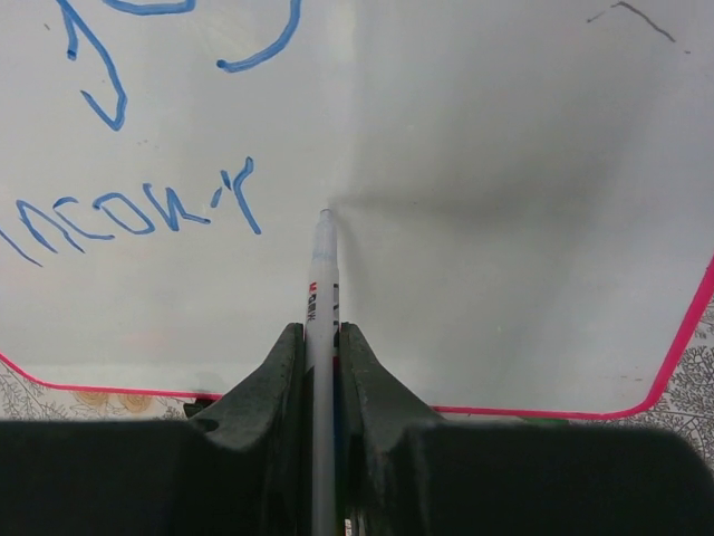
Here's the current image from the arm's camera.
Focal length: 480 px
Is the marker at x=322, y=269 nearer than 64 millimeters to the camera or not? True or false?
False.

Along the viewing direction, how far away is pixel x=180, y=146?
Approximately 182 millimeters.

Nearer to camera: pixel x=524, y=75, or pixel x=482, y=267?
Pixel x=524, y=75.

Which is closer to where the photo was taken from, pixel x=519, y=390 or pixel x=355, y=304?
Pixel x=355, y=304.

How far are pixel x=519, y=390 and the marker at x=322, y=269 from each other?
Approximately 177 millimeters.

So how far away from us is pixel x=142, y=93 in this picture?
Approximately 167 millimeters.

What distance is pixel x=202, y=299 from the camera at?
Approximately 244 millimeters.

